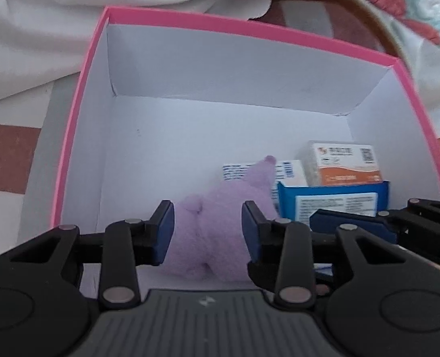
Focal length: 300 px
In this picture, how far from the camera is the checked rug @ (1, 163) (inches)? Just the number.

8.9

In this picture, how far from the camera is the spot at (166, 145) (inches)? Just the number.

10.9

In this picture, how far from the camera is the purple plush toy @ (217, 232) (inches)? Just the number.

8.3

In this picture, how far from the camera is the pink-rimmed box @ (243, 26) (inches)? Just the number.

8.5

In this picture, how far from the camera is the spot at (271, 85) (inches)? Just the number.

11.3

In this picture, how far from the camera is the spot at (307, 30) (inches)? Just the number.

12.8

